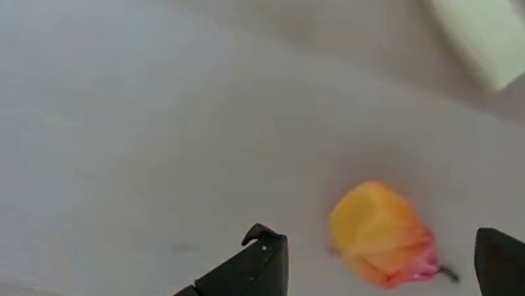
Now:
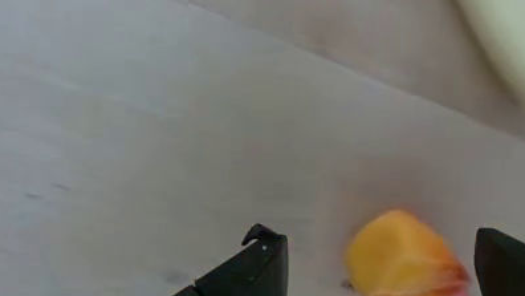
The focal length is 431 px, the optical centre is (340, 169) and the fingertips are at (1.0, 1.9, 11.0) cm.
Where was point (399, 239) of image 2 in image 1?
[372, 205]
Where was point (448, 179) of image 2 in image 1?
[417, 151]
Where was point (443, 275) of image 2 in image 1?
[412, 233]
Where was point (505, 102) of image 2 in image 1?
[464, 79]
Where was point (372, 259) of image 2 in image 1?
[347, 223]
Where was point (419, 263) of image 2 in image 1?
[385, 223]
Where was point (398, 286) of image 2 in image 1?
[367, 243]
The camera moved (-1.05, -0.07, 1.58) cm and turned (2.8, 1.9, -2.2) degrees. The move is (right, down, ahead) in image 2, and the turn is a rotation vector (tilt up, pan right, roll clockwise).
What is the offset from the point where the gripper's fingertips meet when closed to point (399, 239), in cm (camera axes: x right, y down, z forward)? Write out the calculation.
In image 1: (372, 205)
Lens distortion: small
Corrected for the turn = (372, 205) rotated by (-2.8, -1.9, 2.2) degrees = (356, 227)
Disparity in x = 356 - 399 = -43 px
Pixels from centre = 356 - 340 = 16 px
Depth = (focal length * move right - pixels from centre * move ahead) / disparity = (431 * (-1.05) - 16 * 1.58) / (-43) = (-452.55 - 25.28) / (-43) = -477.83 / (-43) = 11.1 cm
Right of the camera = (x - centre x) * depth / focal length = (399 - 340) * 11.1 / 431 = 1.5 cm
Down from the camera = (y - centre y) * depth / focal length = (239 - 169) * 11.1 / 431 = 1.8 cm
From the fingertips = (right, down, depth) - fingertips = (1.5, 1.8, 11.1) - (1.0, 1.9, 11.0) = (0.5, -0.1, 0.1) cm
Between the fingers? yes
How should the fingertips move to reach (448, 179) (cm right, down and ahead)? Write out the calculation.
In image 1: (417, 151)
Lens distortion: small
Corrected for the turn = (417, 151) rotated by (-2.8, -1.9, 2.2) degrees = (403, 175)
Disparity in x = 403 - 448 = -45 px
Pixels from centre = 403 - 340 = 63 px
Depth = (focal length * move right - pixels from centre * move ahead) / disparity = (431 * (-1.05) - 63 * 1.58) / (-45) = (-452.55 - 99.54) / (-45) = -552.09 / (-45) = 12.3 cm
Right of the camera = (x - centre x) * depth / focal length = (448 - 340) * 12.3 / 431 = 3.1 cm
Down from the camera = (y - centre y) * depth / focal length = (179 - 169) * 12.3 / 431 = 0.3 cm
From the fingertips = (right, down, depth) - fingertips = (3.1, 0.3, 12.3) - (1.0, 1.9, 11.0) = (2.1, -1.6, 1.3) cm
Between the fingers? no
